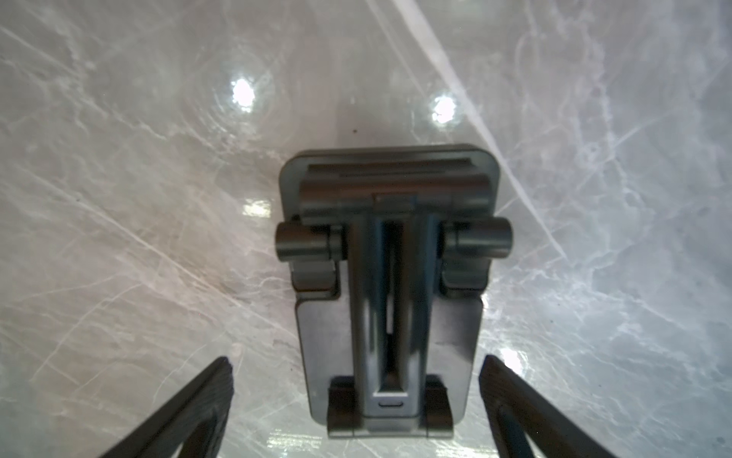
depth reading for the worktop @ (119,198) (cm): 9
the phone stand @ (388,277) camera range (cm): 8
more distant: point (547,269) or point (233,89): point (547,269)
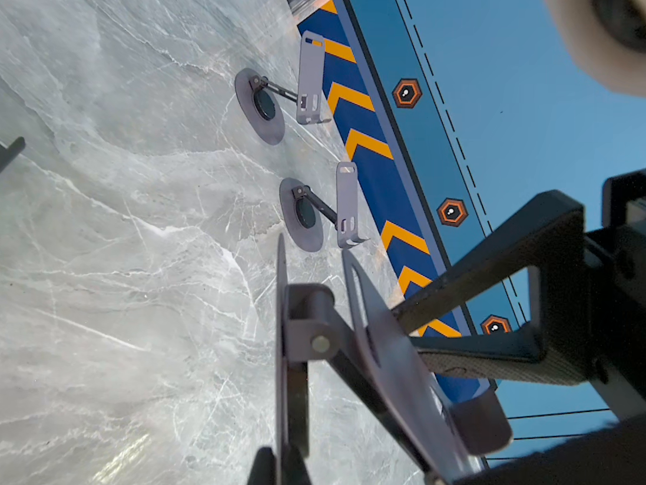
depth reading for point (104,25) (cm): 27
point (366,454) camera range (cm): 41
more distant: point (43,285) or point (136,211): point (136,211)
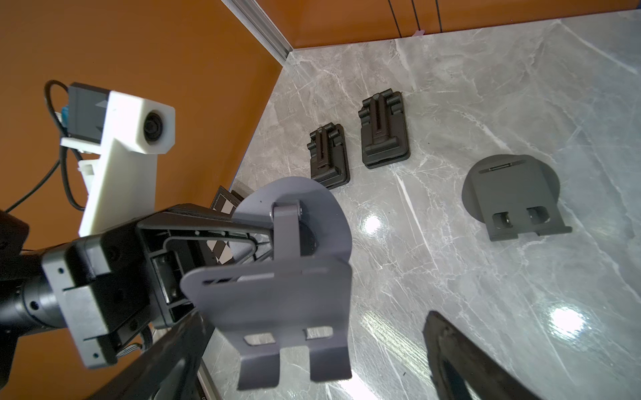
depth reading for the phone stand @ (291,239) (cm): 14
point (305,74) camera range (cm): 54
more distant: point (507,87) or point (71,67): point (71,67)
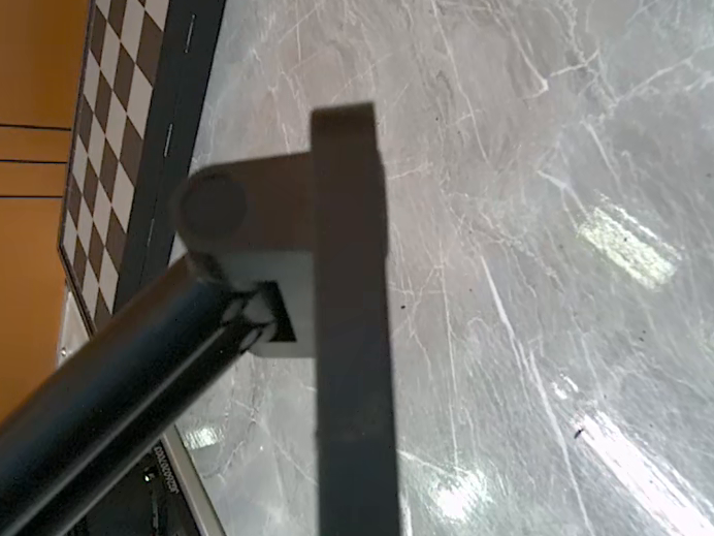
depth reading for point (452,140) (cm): 29
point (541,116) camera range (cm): 25
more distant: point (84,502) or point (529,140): point (529,140)
